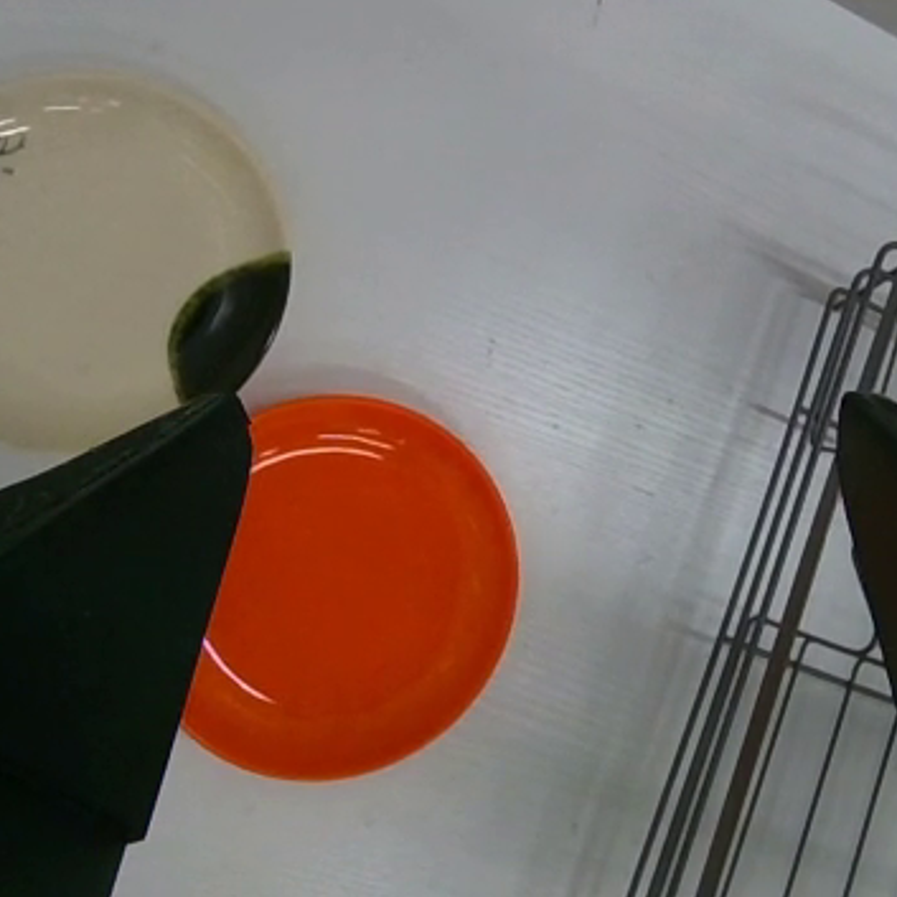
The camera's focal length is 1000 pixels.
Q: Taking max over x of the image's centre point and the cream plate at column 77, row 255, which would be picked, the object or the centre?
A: The centre.
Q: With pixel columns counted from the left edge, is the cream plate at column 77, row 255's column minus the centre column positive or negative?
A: Negative.
